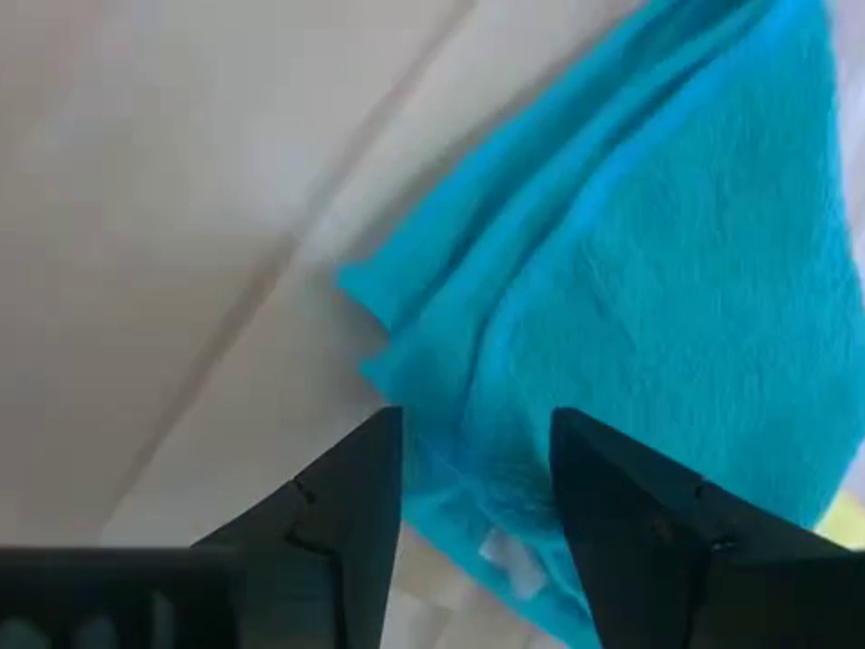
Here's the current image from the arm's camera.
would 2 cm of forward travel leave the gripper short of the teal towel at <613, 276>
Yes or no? Yes
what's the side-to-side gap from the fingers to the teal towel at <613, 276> Just about 3.4 cm right.
